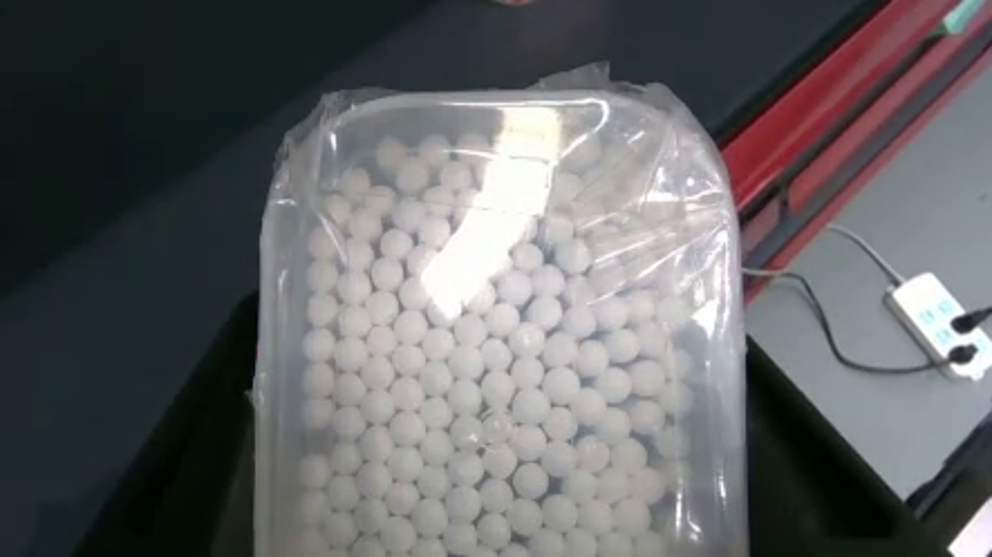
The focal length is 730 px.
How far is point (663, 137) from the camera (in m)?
0.11
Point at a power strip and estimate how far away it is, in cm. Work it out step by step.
Position in the image: (925, 307)
Edges: (903, 283), (982, 373)
Span in the image = √((982 − 903)² + (373 − 283)²) = 120 px
True span ≈ 19.0 cm
Depth = focal length × true span / span in the image = 730 × 19.0 / 120 = 115.6 cm
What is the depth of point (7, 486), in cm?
28.1
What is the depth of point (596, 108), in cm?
11.4
